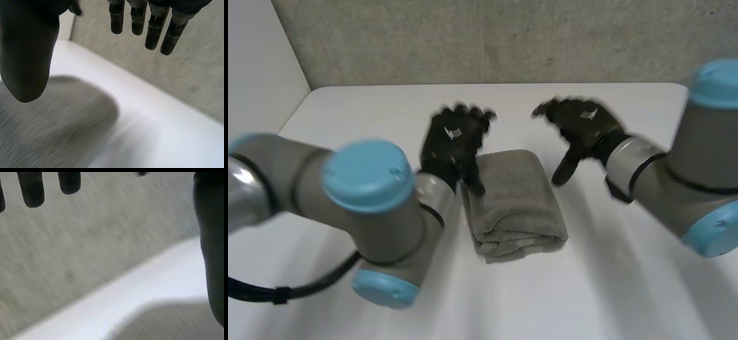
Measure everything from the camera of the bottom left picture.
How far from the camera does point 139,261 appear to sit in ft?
2.736

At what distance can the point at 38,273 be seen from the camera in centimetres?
64.4

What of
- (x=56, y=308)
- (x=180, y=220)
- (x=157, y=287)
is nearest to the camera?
(x=157, y=287)

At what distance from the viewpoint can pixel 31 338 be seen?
530mm

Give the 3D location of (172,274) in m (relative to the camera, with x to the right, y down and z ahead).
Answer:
(0.132, 0.043, 0.597)

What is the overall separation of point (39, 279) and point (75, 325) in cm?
19.7

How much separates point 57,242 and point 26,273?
120mm

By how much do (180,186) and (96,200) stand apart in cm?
35.3

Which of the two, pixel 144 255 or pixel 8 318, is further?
pixel 144 255

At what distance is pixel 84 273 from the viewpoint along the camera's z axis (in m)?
0.720

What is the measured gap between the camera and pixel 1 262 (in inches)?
23.40

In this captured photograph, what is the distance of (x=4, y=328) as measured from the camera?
1.904 ft

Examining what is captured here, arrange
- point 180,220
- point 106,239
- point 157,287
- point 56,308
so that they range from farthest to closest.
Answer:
1. point 180,220
2. point 106,239
3. point 56,308
4. point 157,287

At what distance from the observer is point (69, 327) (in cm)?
51.4

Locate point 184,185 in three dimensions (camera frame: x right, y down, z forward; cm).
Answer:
(24.9, -24.2, 97.8)

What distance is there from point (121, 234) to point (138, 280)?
0.199 metres

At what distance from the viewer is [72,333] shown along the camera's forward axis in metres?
0.471

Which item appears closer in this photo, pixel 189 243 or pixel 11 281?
pixel 11 281

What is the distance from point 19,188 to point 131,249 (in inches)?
14.58

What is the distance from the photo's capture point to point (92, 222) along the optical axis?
750 mm

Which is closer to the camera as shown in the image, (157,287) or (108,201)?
(157,287)

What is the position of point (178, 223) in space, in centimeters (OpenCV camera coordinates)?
(22.3, -10.8, 94.4)

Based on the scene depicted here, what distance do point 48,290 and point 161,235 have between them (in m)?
0.432
